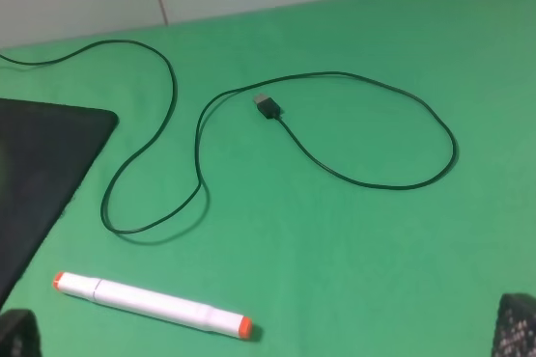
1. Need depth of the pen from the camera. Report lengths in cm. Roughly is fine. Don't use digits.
Forty-one centimetres.
